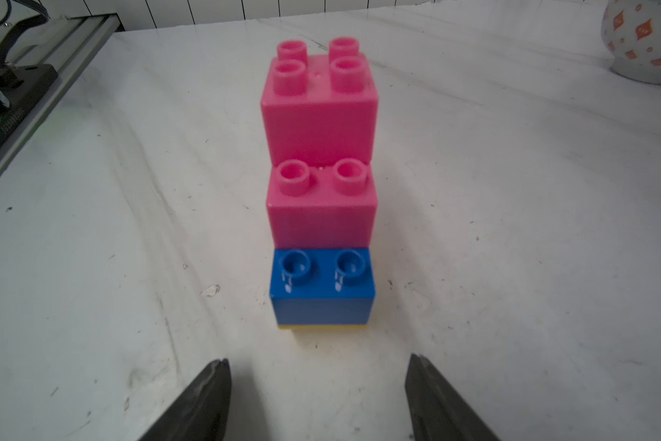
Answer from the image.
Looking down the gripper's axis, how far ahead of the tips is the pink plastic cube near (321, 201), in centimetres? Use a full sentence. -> Measured along the approach axis, the fingertips are short of the pink plastic cube near (321, 201) by 0.8 centimetres.
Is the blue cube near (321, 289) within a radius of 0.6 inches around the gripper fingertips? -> no
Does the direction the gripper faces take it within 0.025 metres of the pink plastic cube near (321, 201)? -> no
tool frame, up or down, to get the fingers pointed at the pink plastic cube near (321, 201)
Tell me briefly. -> Shift up.
